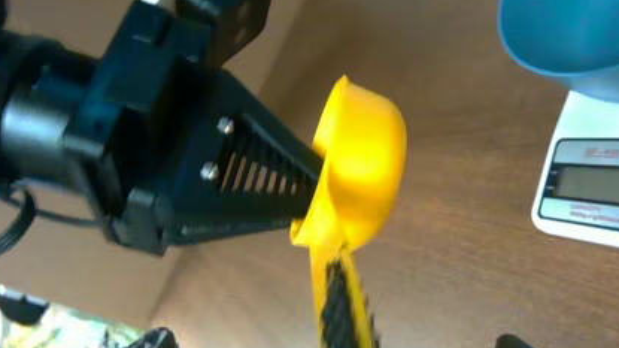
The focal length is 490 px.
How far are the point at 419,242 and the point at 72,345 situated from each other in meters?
2.365

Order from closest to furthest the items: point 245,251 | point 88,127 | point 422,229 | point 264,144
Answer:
point 88,127
point 264,144
point 422,229
point 245,251

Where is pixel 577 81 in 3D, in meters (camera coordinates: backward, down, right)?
(-0.231, -0.046, 0.133)

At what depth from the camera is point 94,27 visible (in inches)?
34.13

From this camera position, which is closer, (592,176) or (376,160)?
(376,160)

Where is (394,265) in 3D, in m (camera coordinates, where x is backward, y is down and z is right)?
(-0.430, 0.082, 0.077)

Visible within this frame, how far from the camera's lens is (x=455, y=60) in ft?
1.606

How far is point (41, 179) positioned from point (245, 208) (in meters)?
0.076

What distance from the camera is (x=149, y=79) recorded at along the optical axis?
163 millimetres

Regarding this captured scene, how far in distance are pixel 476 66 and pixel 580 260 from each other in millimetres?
230

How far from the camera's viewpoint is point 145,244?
211 mm

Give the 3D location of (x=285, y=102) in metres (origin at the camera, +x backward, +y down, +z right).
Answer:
(-0.836, -0.122, -0.040)

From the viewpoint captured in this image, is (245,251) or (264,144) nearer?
(264,144)

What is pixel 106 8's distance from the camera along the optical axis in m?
0.873

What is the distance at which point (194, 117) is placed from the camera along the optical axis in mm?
189

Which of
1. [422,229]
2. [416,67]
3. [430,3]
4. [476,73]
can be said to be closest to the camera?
[422,229]

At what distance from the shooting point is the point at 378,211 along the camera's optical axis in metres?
0.172

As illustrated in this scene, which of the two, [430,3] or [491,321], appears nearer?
[491,321]

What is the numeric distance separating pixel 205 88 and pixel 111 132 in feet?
0.166

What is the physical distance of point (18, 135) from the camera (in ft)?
0.570

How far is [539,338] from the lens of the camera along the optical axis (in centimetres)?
29.0

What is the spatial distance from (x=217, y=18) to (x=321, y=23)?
2.278ft

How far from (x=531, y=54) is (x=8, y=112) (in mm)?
266
